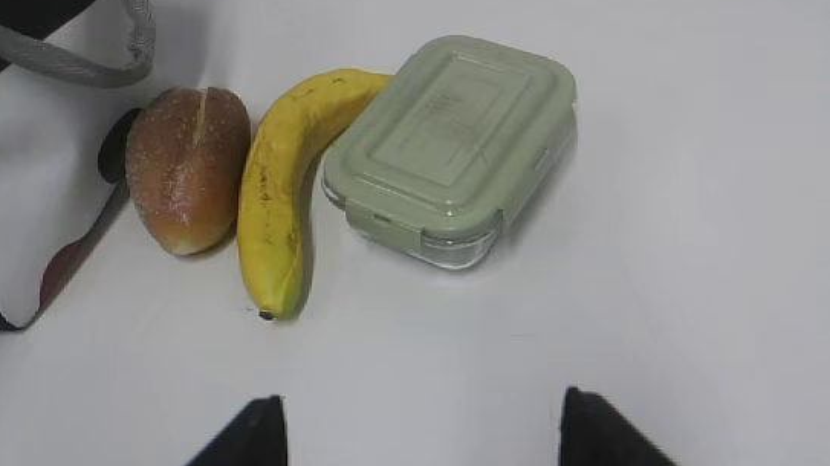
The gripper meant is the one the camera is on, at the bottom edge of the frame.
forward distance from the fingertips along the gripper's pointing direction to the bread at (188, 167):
0.305 meters
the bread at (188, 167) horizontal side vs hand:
Left
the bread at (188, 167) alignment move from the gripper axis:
Left 0.121 meters; down 0.035 meters
